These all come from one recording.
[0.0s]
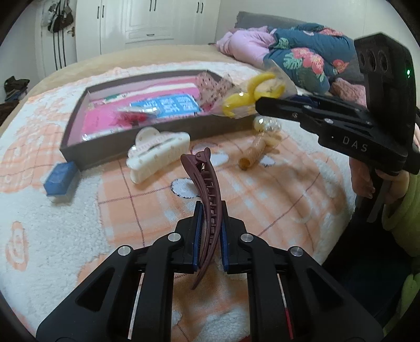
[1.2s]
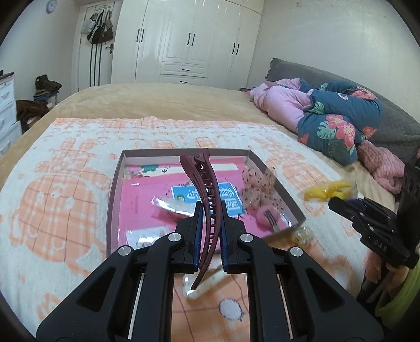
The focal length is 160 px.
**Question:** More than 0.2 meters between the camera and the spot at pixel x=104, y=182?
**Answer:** yes

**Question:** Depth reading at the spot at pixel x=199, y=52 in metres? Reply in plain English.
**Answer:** Approximately 2.134 meters.

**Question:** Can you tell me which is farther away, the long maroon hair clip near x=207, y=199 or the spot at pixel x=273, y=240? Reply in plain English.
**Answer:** Probably the spot at pixel x=273, y=240.

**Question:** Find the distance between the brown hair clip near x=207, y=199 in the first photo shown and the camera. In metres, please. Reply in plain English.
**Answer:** About 0.101 meters from the camera.

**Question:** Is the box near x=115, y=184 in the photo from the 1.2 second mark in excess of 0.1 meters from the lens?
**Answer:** yes

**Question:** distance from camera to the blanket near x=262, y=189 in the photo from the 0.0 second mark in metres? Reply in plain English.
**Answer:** 0.165 meters from the camera.

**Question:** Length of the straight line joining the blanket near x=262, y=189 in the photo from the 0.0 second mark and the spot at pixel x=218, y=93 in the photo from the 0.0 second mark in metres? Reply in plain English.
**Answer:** It comes to 0.204 meters.

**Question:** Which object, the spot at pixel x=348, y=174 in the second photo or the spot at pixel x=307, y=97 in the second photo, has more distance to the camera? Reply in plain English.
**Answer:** Farther: the spot at pixel x=307, y=97 in the second photo

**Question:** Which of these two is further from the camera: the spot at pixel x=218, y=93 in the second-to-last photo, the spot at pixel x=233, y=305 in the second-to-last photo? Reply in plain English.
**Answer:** the spot at pixel x=218, y=93 in the second-to-last photo

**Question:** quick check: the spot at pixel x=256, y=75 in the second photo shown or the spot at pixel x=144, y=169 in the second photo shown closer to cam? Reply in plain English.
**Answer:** The spot at pixel x=144, y=169 in the second photo shown is closer.

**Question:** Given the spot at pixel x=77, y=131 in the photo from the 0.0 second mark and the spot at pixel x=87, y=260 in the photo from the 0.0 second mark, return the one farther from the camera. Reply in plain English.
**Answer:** The spot at pixel x=77, y=131 in the photo from the 0.0 second mark, I'd say.

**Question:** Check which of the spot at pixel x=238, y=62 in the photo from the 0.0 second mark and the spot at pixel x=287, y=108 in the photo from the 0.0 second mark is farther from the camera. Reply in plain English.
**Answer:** Farther: the spot at pixel x=238, y=62 in the photo from the 0.0 second mark

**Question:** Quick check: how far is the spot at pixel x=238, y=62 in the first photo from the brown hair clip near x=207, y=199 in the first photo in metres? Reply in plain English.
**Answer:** About 0.922 meters, straight-line.

